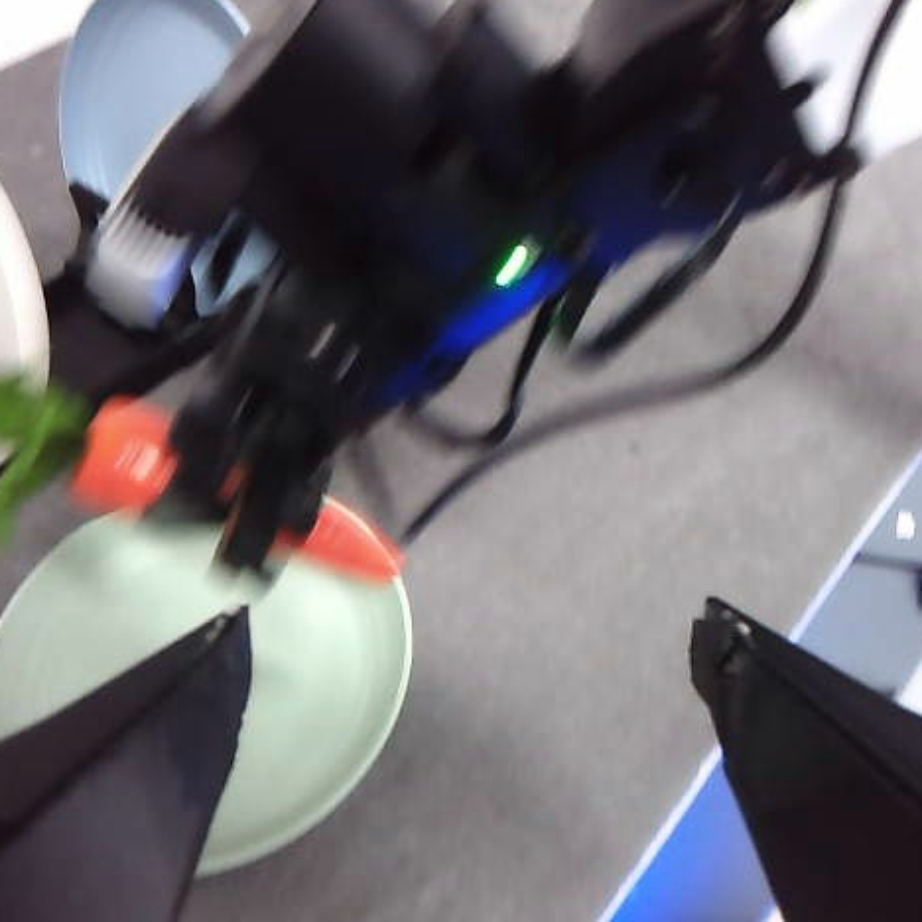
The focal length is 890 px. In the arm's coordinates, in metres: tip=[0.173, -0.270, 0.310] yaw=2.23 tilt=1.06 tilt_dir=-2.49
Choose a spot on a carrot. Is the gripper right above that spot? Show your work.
Carrot: pixel (148, 461)
Where the gripper would land: below the picture
Offset right in the picture: about -0.107 m
Offset up in the picture: about 0.126 m
Picture right, in the arm's axes = (cos(yaw), sin(yaw)) = (cos(2.23), sin(2.23)) = (-0.612, 0.790)
Picture up, in the arm's axes = (-sin(yaw), cos(yaw)) = (-0.790, -0.612)
Move = offset right * picture right + offset up * picture up = -0.107 * (-0.612, 0.790) + 0.126 * (-0.790, -0.612) = (-0.034, -0.162) m
Target = tip + move = (0.173, -0.270) + (-0.034, -0.162) = (0.139, -0.432) m
Length of the move = sqrt((-0.034)^2 + (-0.162)^2) = 0.166 m
Lined up (within 0.02 m)? 0.166 >= 0.02, so no
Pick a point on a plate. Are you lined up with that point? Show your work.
Plate: pixel (302, 668)
Where the gripper would land: below the picture
Offset right in the picture: about -0.085 m
Offset up in the picture: about 0.142 m
Picture right, in the arm's axes = (cos(yaw), sin(yaw)) = (cos(2.23), sin(2.23)) = (-0.612, 0.790)
Picture up, in the arm's axes = (-sin(yaw), cos(yaw)) = (-0.790, -0.612)
Move = offset right * picture right + offset up * picture up = -0.085 * (-0.612, 0.790) + 0.142 * (-0.790, -0.612) = (-0.060, -0.154) m
Target = tip + move = (0.173, -0.270) + (-0.060, -0.154) = (0.113, -0.424) m
Length of the move = sqrt((-0.060)^2 + (-0.154)^2) = 0.165 m
Lined up (within 0.02 m)? 0.165 >= 0.02, so no
